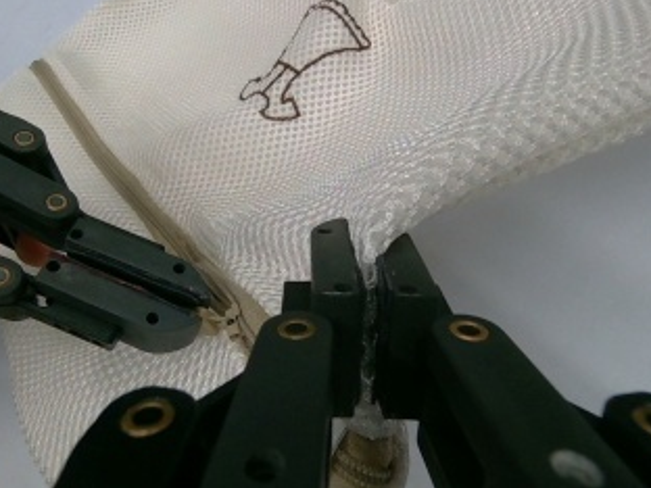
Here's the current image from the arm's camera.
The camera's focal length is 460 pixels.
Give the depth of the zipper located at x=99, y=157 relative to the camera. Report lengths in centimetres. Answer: 26.1 cm
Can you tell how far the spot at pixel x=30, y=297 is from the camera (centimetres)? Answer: 12.5 cm
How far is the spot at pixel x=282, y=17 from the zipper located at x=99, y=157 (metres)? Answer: 0.134 m
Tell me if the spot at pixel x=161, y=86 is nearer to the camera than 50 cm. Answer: yep
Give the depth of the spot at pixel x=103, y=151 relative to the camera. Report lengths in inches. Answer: 10.3 in
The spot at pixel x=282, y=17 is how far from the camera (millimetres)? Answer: 259 mm
